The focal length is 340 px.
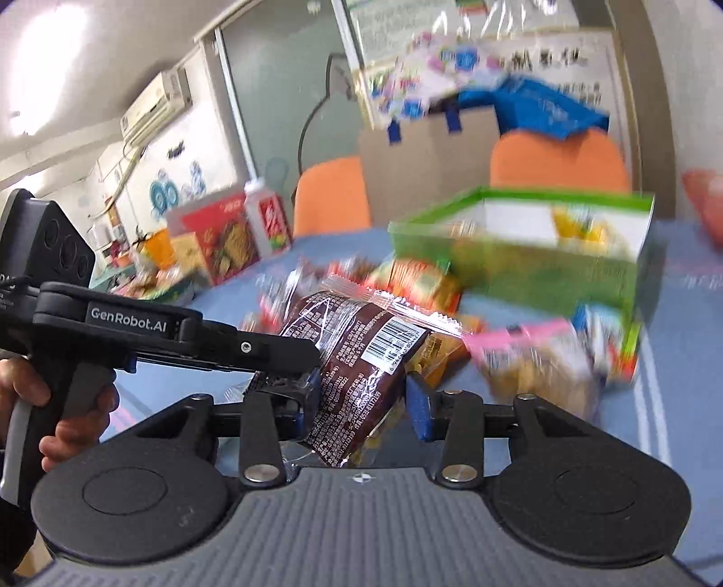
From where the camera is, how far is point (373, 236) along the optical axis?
58.6cm

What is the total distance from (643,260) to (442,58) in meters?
0.880

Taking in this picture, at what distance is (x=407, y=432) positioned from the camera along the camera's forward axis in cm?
18.1

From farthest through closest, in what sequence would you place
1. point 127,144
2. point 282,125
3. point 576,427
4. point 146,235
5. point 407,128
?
point 146,235 → point 127,144 → point 282,125 → point 407,128 → point 576,427

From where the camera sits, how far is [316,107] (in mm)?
1175

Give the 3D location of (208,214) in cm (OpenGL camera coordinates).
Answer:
(-28.7, 14.3, -54.6)

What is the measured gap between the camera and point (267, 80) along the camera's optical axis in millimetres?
1193

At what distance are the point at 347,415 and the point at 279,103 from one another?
144.2 centimetres

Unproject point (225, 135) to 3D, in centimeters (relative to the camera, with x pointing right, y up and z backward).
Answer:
(-69.8, 78.1, -142.2)

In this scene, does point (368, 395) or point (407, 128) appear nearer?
point (368, 395)

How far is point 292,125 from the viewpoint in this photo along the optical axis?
4.140 feet

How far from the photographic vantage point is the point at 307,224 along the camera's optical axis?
1118mm

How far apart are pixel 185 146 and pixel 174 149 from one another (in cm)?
13.7

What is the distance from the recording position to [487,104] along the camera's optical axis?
0.712 meters

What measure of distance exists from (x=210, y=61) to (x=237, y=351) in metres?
1.781

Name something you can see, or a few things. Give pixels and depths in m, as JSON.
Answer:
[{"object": "green cardboard box", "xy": [533, 267], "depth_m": 0.247}]

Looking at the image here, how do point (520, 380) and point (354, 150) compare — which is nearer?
point (520, 380)

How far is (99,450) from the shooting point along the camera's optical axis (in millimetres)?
48
